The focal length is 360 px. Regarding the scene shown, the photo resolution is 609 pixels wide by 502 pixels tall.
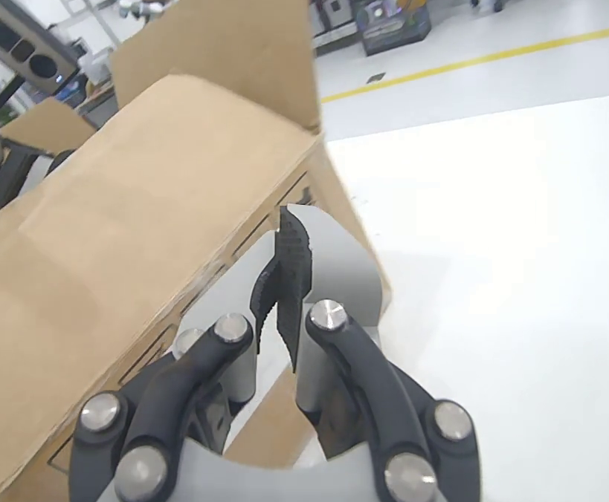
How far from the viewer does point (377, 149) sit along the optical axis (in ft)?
1.614

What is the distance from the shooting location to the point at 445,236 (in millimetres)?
332

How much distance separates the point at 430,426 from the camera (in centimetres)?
7.1

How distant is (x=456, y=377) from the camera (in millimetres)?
243

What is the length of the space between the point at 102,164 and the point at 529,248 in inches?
12.27

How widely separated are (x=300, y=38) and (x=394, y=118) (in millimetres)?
1806

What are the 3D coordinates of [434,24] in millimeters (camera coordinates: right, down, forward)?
(1012, -1770, 2693)

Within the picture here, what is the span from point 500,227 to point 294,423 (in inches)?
9.22

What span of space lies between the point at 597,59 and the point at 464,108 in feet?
1.923

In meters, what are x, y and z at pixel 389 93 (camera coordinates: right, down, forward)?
(0.503, -0.960, 2.137)

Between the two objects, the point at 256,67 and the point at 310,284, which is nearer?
the point at 310,284

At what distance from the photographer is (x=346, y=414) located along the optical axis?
0.080 m

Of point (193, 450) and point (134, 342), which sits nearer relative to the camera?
point (193, 450)

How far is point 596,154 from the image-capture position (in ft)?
1.049

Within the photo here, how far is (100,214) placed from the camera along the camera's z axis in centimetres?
18.2

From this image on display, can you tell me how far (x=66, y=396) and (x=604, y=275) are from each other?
0.326 m

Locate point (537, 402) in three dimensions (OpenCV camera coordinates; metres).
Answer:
(0.136, 0.089, 0.212)

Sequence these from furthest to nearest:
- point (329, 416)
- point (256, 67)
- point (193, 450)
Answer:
point (256, 67), point (329, 416), point (193, 450)

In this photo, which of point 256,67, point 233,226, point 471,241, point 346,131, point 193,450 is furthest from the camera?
point 346,131

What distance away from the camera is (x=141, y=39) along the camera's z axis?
313mm

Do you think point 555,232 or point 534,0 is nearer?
point 555,232

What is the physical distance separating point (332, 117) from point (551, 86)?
1.175 meters

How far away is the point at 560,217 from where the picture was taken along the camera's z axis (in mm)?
292
